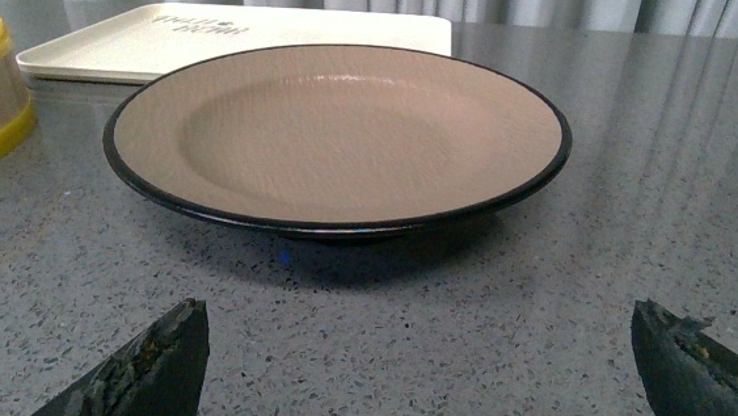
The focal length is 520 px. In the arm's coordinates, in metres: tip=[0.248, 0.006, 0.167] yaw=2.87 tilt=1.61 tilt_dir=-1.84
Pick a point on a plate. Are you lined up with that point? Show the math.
Plate: at (323, 142)
Spot straight below the gripper: below the picture
Offset right in the picture ≈ -0.034 m
Offset up in the picture ≈ 0.198 m
Picture right, in the arm's axes = (cos(yaw), sin(yaw)) = (cos(2.87), sin(2.87)) = (-0.963, 0.268)
Picture up, in the arm's axes = (-sin(yaw), cos(yaw)) = (-0.268, -0.963)
Move = offset right × picture right + offset up × picture up = -0.034 × (-0.963, 0.268) + 0.198 × (-0.268, -0.963) = (-0.020, -0.200) m
Goal = tip + move = (0.248, 0.006) + (-0.020, -0.200) = (0.228, -0.194) m
Distance to move = √((-0.020)² + (-0.200)²) = 0.201 m
Lined up (within 0.02 m)? 0.201 ≥ 0.02, so no
